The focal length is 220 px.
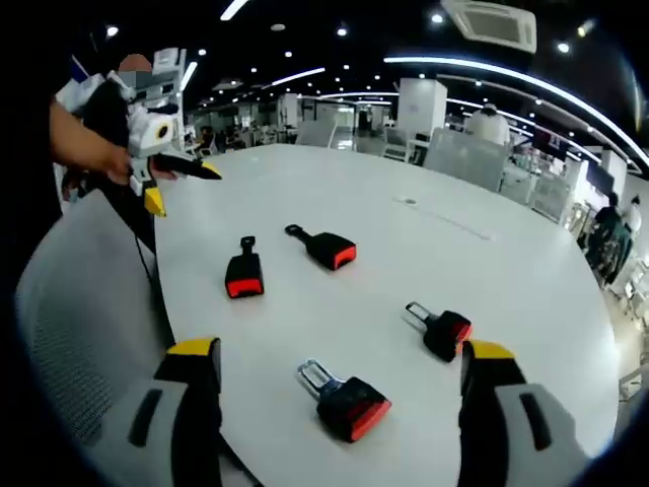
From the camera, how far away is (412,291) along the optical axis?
0.281 m

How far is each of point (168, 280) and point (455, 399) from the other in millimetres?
422

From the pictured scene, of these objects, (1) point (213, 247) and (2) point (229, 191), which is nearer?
(1) point (213, 247)

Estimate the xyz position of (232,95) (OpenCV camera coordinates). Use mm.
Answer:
(-3073, -4727, 4864)

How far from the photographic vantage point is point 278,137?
478.8cm

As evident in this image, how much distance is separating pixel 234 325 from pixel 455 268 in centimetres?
34.9

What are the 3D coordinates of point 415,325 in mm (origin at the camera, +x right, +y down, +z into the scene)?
(100, 92, 234)

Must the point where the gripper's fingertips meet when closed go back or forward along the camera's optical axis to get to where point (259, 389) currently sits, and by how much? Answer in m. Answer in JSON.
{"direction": "forward", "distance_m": 0.038}

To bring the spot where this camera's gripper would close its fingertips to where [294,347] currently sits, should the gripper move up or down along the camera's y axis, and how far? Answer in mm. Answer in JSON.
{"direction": "down", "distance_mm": 43}

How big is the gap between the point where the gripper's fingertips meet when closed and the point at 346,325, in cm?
11.4

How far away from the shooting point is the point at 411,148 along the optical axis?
2.785 meters

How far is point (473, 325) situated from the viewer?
22.6cm

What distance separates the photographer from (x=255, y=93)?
5.211m

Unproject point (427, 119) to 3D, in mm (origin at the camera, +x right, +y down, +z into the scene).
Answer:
(2091, -2837, 3746)

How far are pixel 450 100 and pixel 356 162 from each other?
591.3 cm

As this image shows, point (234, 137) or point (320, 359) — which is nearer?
point (320, 359)

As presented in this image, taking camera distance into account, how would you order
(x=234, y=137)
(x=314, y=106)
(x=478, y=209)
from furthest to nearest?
(x=314, y=106), (x=234, y=137), (x=478, y=209)

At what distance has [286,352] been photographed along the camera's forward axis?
201 mm

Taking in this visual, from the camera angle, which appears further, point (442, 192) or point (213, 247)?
point (442, 192)

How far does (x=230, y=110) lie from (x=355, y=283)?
7.212m

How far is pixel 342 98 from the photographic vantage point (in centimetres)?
557.4

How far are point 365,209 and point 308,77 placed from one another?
21.946ft

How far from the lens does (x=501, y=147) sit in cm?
75.5

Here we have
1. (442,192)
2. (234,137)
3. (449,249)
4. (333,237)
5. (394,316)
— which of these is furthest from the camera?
(234,137)

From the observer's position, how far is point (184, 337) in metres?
0.197

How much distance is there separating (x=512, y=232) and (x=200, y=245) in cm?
79.8

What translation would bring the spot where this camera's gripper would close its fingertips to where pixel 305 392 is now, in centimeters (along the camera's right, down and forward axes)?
(-2.8, 7.1, 4.1)
